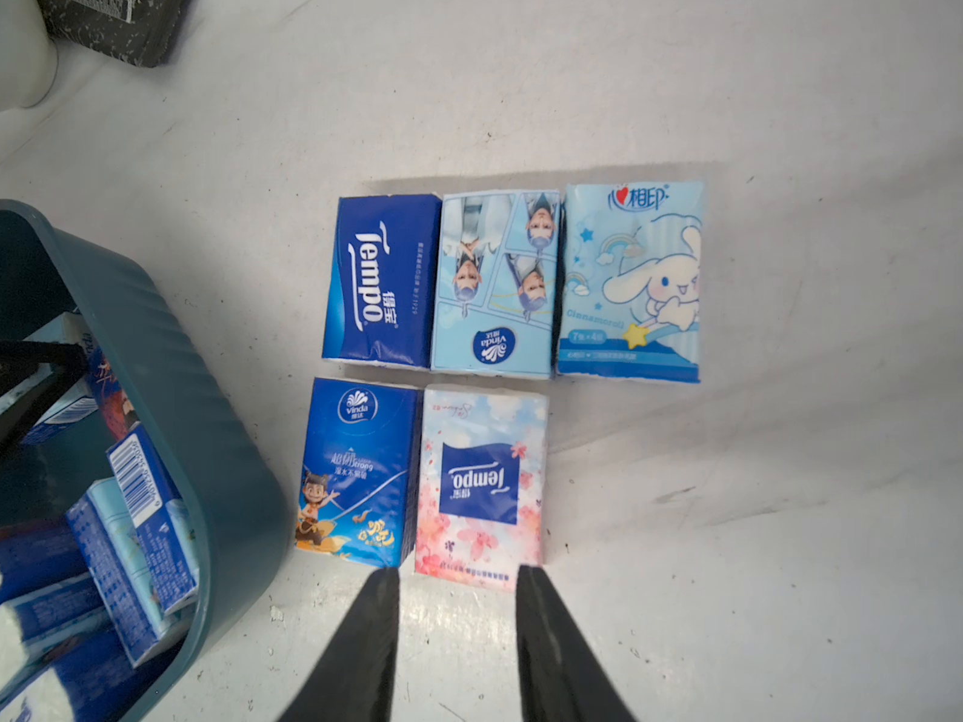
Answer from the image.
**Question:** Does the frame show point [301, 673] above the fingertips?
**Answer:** No.

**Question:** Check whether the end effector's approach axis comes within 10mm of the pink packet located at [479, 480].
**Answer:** No.

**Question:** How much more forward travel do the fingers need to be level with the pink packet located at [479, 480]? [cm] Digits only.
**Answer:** 6.6

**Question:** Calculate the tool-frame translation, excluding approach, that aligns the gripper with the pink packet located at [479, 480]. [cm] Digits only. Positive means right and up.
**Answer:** [0.9, -2.9]

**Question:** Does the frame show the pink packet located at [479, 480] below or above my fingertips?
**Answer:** Above.

